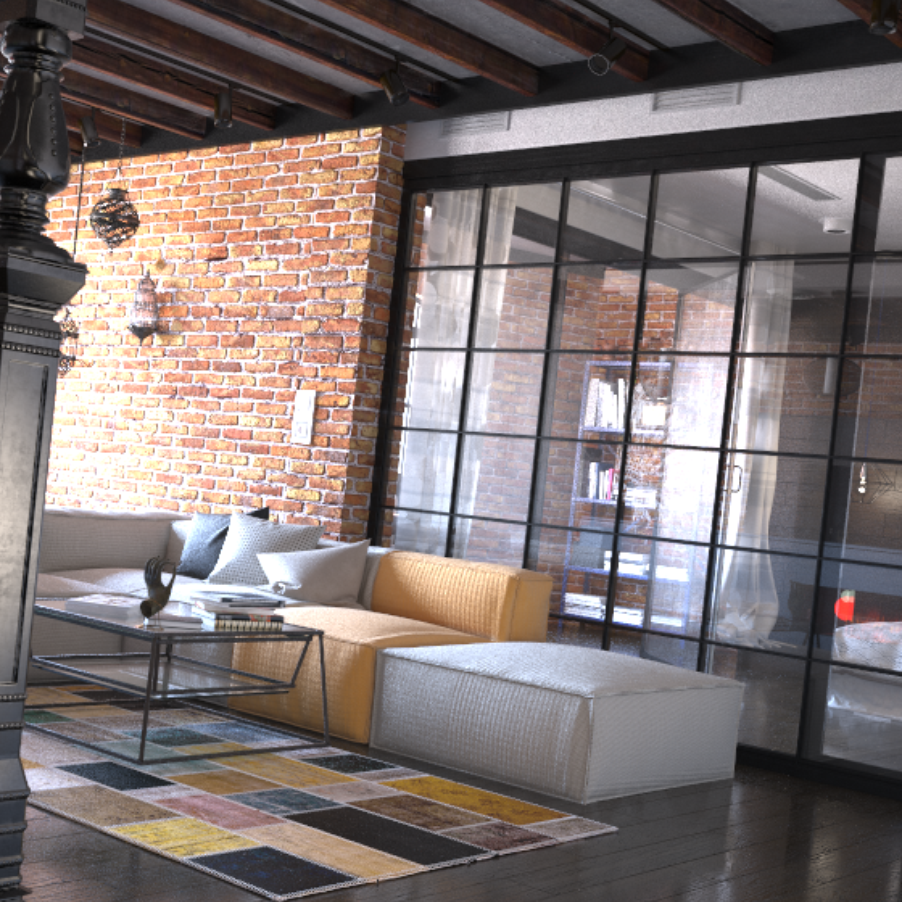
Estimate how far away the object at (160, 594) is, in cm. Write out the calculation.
Endpoints: (162, 557), (154, 622)
Physical size ≈ 20.2 cm
Size in pixels = √((162 − 154)² + (622 − 557)²) = 65 px
Focal length ≈ 1430 px
Depth = focal length × physical size ÷ size in pixels = 1430 × 20.2 ÷ 65 = 444.4 cm
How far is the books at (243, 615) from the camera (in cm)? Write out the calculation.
Endpoints: (193, 614), (282, 616)
Physical size ≈ 29.5 cm
Size in pixels = √((282 − 193)² + (616 − 614)²) = 89 px
Depth = focal length × physical size ÷ size in pixels = 1430 × 29.5 ÷ 89 = 474.0 cm
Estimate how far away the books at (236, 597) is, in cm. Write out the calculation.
Endpoints: (190, 594), (282, 599)
Physical size ≈ 30.8 cm
Size in pixels = √((282 − 190)² + (599 − 594)²) = 92 px
Depth = focal length × physical size ÷ size in pixels = 1430 × 30.8 ÷ 92 = 478.7 cm
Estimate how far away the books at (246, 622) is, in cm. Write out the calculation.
Endpoints: (201, 622), (283, 624)
Physical size ≈ 27.5 cm
Size in pixels = √((283 − 201)² + (624 − 622)²) = 82 px
Depth = focal length × physical size ÷ size in pixels = 1430 × 27.5 ÷ 82 = 479.6 cm
